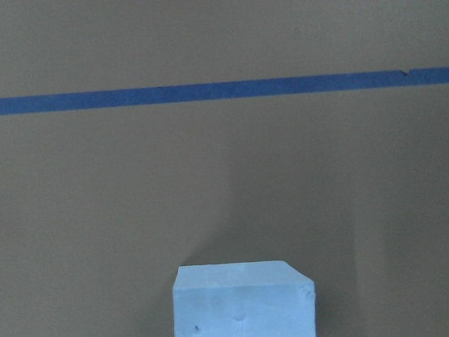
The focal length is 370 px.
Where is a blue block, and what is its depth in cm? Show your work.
Location: (245, 326)
Edge pixels: (175, 326), (315, 323)
Size in the image = √((315 - 175)² + (326 - 323)²) = 140 px
Physical size ≈ 5.8 cm
Depth = focal length · physical size / size in the image = 370 · 5.8 / 140 = 15.3 cm
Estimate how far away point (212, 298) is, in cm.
15.7
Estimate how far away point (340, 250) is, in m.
0.22
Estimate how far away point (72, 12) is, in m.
0.22
